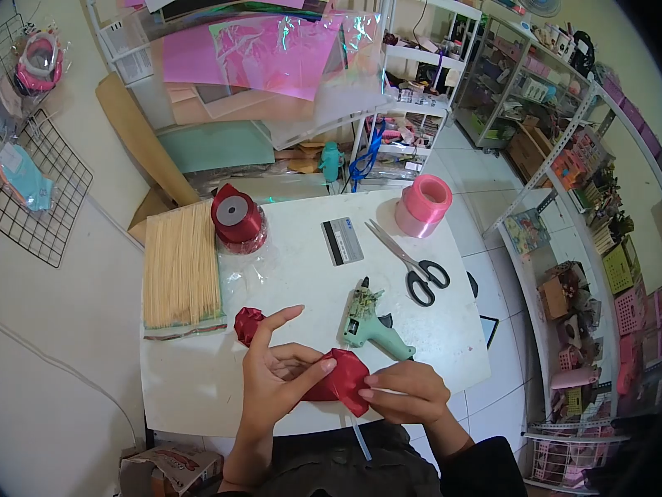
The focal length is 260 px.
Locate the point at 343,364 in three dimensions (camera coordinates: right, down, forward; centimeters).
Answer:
(1.3, 10.7, 21.8)

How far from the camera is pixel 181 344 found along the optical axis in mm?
328

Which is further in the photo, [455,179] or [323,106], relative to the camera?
[455,179]

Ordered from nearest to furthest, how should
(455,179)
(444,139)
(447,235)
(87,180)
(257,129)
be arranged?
(447,235) < (87,180) < (257,129) < (455,179) < (444,139)

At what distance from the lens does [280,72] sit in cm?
67.2

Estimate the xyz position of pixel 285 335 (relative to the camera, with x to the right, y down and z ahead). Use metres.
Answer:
(-0.066, 0.129, 0.360)

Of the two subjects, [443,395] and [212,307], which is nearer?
[443,395]

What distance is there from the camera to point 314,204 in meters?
0.460

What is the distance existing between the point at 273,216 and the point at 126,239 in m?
0.794

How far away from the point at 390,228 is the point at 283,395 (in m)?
0.339

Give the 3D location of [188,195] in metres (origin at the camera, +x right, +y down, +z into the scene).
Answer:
(-0.642, -0.242, 1.010)

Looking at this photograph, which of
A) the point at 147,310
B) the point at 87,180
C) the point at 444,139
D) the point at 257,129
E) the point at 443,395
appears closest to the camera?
the point at 443,395

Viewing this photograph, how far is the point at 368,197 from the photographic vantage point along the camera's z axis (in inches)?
18.77

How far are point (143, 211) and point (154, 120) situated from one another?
39.4 cm

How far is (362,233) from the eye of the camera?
1.446 ft

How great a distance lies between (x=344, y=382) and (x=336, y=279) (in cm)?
20.9

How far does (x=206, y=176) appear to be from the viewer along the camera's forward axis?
1.235 meters

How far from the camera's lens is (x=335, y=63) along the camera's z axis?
2.182 feet

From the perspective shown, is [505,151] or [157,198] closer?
[157,198]

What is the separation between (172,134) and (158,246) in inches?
31.90

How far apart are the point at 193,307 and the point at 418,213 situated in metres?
0.385

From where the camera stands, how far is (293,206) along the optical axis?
0.456m

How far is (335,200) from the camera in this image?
0.469m
